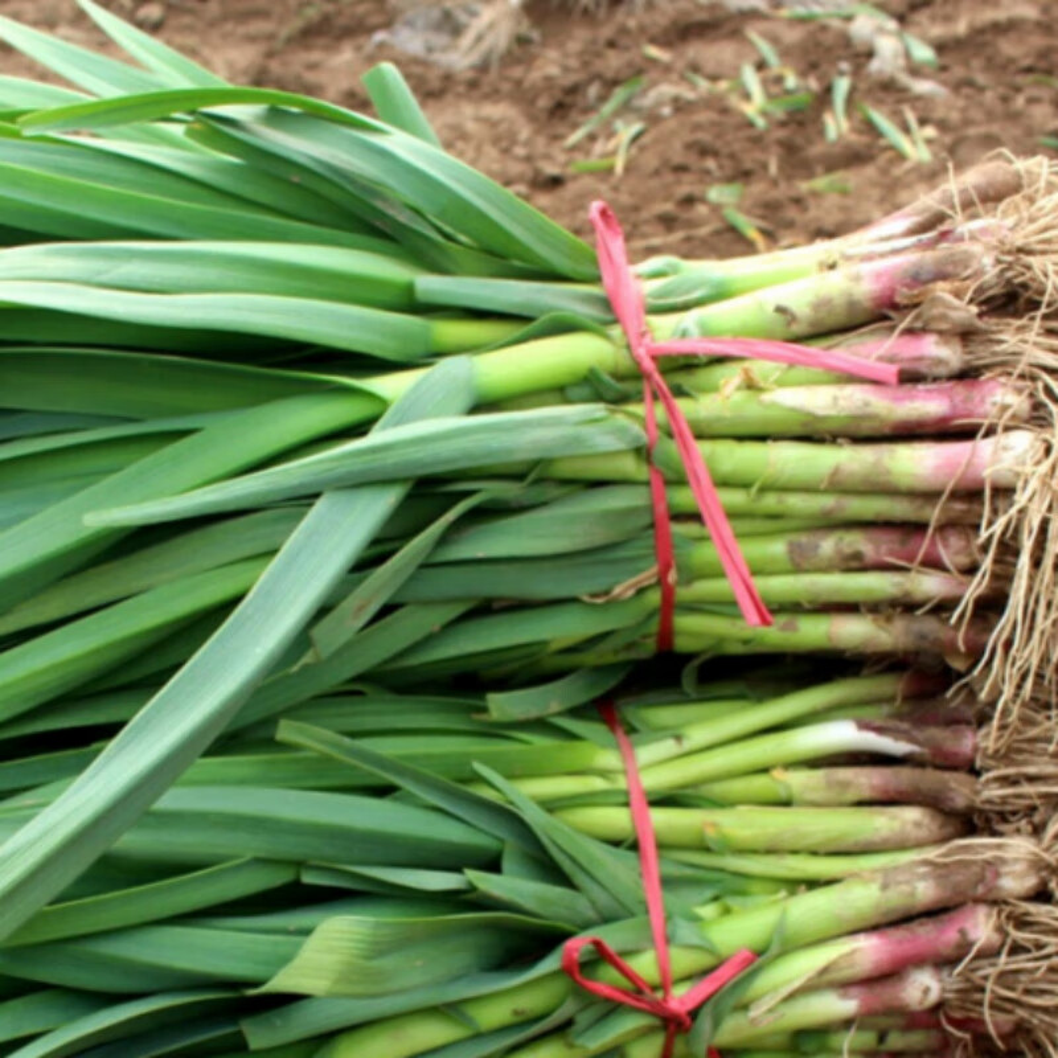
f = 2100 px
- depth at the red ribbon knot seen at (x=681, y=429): 750 mm
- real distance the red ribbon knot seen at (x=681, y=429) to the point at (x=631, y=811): 139 mm
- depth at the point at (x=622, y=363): 767 mm
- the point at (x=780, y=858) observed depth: 772 mm
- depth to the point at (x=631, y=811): 761 mm
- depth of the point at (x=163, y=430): 722 mm
